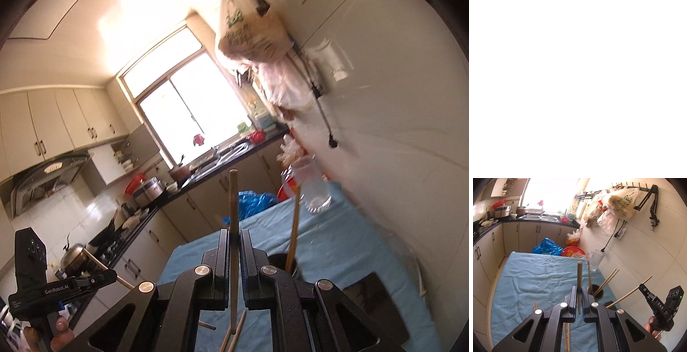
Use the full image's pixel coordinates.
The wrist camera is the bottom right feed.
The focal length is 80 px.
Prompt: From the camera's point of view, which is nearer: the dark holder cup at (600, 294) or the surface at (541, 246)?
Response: dark holder cup at (600, 294)

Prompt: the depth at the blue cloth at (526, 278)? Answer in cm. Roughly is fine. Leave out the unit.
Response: 37

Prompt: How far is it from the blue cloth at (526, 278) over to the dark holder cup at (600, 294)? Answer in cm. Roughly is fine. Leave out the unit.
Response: 38

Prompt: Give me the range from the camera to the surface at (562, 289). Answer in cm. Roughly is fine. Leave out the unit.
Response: 41

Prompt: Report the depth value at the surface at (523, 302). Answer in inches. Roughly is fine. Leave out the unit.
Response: 11

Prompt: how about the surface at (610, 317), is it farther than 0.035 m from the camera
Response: Yes.

